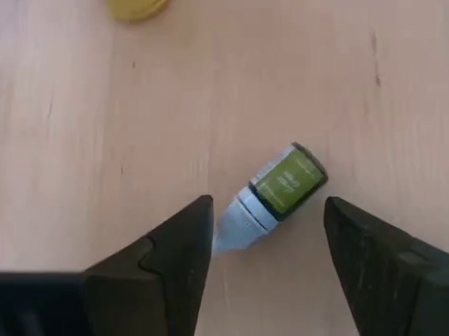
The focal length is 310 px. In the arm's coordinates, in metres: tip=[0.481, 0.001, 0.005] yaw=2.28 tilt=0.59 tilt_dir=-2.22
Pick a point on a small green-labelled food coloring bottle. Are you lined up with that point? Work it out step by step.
Small green-labelled food coloring bottle: at (281, 186)
Where the gripper would land: (273, 216)
Error right in the image ≈ 0.003 m
Error up in the image ≈ 0.009 m
Image right, in the arm's axes = (cos(yaw), sin(yaw)) = (cos(2.28), sin(2.28)) = (-0.651, 0.759)
Image up, in the arm's axes = (-sin(yaw), cos(yaw)) = (-0.759, -0.651)
Move = error right × image right + error up × image up = 0.003 × (-0.651, 0.759) + 0.009 × (-0.759, -0.651) = (-0.009, -0.004) m
Target = tip + move = (0.481, 0.001) + (-0.009, -0.004) = (0.472, -0.003) m
Length of the move = √((-0.009)² + (-0.004)²) = 0.010 m
Lined up (within 0.02 m)? 0.010 < 0.02, so yes
